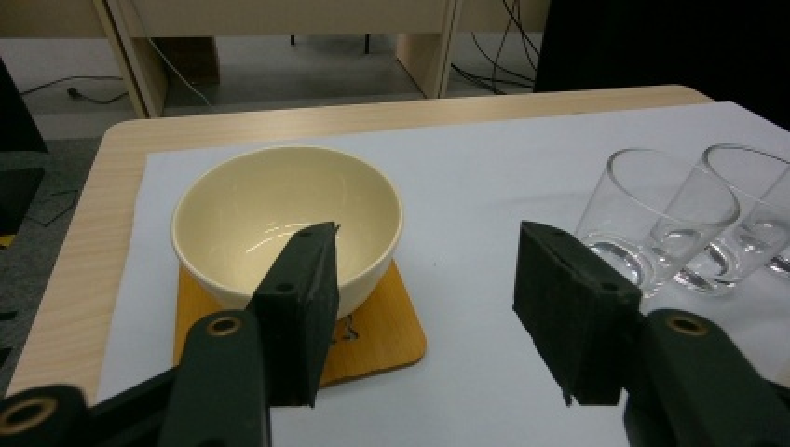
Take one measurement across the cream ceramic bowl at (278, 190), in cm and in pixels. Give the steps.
True size ≈ 11.8 cm
Opposite edges: (172, 219), (396, 238)
Size in pixels = √((396 - 172)² + (238 - 219)²) = 225 px
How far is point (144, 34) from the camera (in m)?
1.35
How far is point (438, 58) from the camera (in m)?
1.75
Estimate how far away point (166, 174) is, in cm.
33.9
